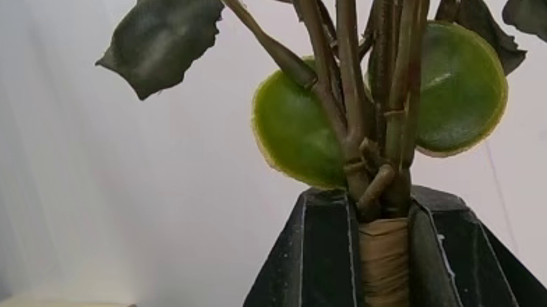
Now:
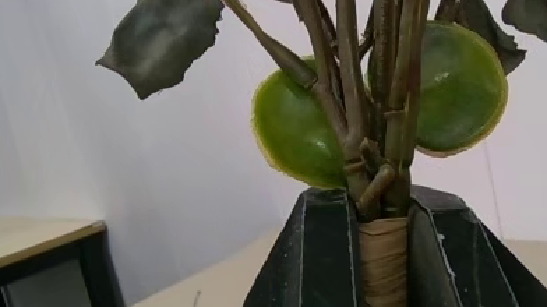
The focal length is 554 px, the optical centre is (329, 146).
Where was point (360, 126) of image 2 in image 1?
moved
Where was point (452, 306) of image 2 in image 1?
on the gripper
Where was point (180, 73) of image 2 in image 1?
on the gripper
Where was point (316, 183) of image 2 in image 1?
on the gripper
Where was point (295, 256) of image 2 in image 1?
on the gripper
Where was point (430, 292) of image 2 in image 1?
on the gripper
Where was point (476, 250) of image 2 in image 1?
on the gripper
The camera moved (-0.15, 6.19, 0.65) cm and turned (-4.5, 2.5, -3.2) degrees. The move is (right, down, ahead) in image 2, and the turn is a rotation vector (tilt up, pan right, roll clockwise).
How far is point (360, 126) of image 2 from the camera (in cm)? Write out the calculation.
Match in image 1: it moved, so can't triangulate
Depth by eye ≈ 9.0 cm
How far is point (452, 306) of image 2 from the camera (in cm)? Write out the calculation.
Match in image 1: it moves with the camera, so can't triangulate
Depth by eye ≈ 6.5 cm
